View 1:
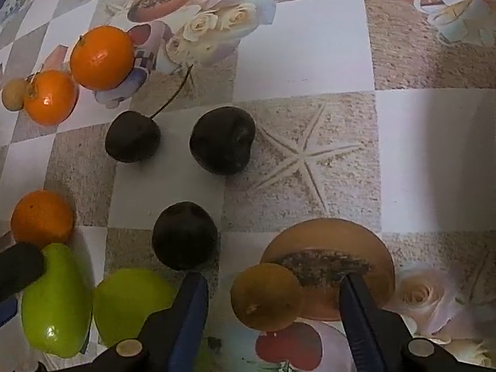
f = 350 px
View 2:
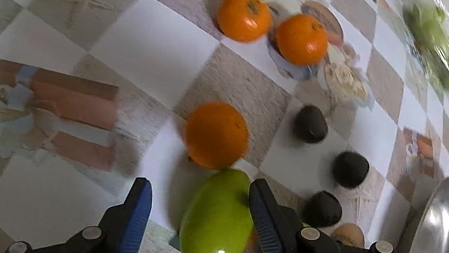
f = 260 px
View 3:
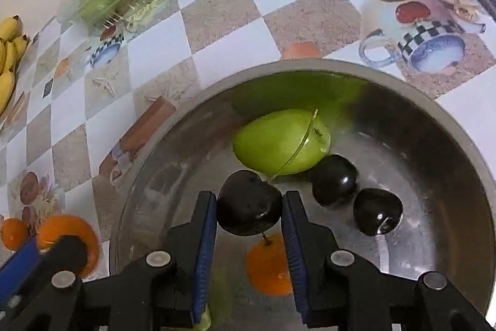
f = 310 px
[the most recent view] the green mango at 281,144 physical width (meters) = 0.036
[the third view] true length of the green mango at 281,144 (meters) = 0.057
